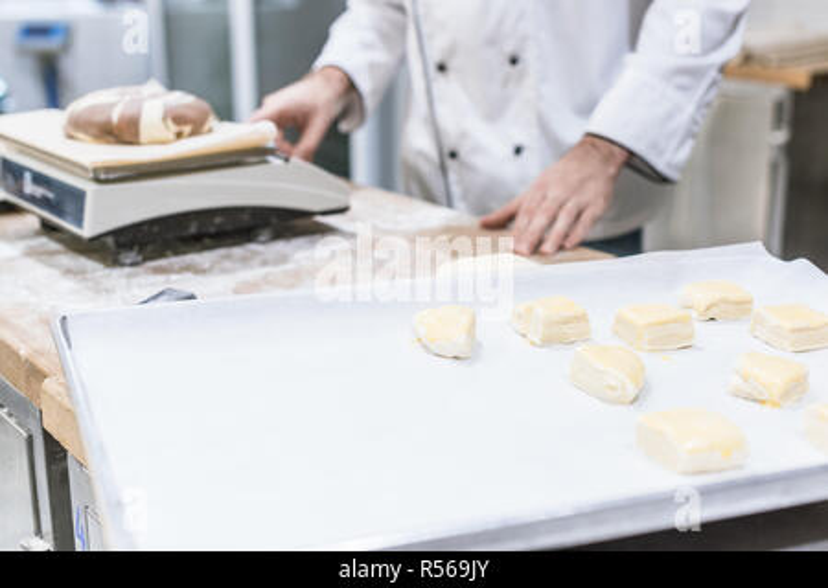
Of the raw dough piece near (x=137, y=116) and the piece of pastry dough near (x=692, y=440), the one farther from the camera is the raw dough piece.
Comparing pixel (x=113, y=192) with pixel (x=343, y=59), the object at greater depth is pixel (x=343, y=59).
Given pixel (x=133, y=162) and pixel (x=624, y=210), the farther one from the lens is pixel (x=624, y=210).
